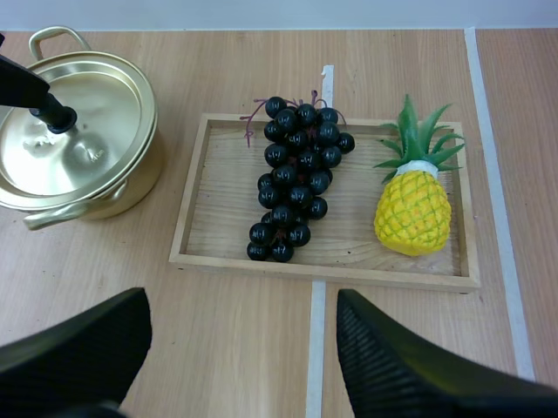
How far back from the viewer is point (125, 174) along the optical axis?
27.9 centimetres

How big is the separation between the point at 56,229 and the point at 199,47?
26.9 cm

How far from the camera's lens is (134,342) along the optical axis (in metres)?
0.105

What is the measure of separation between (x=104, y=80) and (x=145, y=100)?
0.055 metres

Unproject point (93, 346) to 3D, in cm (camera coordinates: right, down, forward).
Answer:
(-4.7, 3.4, 8.3)

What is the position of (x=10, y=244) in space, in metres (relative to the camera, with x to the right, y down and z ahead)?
(-0.279, 0.033, 0.343)

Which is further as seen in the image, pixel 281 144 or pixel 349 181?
pixel 349 181

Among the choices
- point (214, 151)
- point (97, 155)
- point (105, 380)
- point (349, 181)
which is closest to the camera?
point (105, 380)

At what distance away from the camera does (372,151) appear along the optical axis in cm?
33.7

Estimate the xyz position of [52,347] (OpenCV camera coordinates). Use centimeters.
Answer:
(-4.8, 2.8, 7.0)

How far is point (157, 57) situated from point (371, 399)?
452mm

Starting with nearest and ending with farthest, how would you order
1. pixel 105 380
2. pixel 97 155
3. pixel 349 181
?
pixel 105 380
pixel 97 155
pixel 349 181

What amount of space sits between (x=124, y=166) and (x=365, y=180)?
0.217m

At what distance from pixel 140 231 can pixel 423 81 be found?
0.342m

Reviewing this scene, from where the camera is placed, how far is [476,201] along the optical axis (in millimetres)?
317

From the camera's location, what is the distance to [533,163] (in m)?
0.326

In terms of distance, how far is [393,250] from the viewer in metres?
0.298

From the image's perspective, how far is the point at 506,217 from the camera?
30.9 cm

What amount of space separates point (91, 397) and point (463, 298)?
289 millimetres

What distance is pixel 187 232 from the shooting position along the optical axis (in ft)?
1.025

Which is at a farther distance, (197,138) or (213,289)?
(197,138)

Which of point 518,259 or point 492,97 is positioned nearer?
point 518,259

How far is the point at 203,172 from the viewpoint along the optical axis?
344 millimetres
